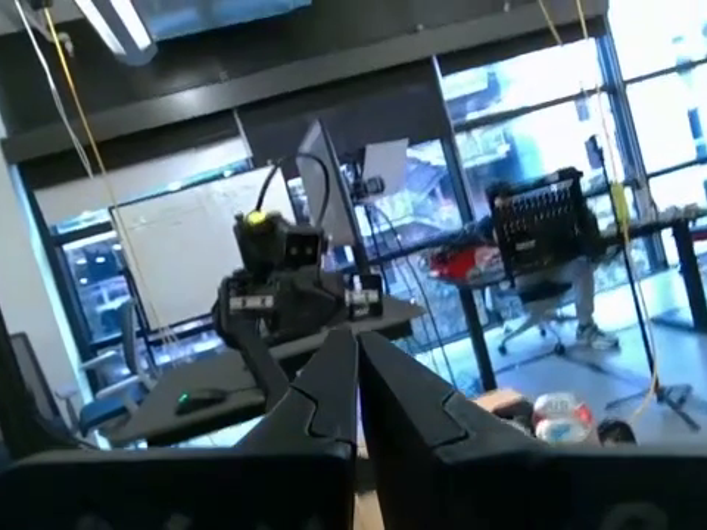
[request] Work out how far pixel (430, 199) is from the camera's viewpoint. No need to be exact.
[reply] 371 centimetres.
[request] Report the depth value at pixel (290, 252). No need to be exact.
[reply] 54 centimetres.
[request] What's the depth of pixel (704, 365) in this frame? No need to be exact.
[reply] 277 centimetres.
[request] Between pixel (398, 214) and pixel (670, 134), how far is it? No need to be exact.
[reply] 248 centimetres.
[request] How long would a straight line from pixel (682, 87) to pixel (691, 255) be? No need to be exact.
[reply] 183 centimetres.
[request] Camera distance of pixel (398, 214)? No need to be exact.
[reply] 367 centimetres.
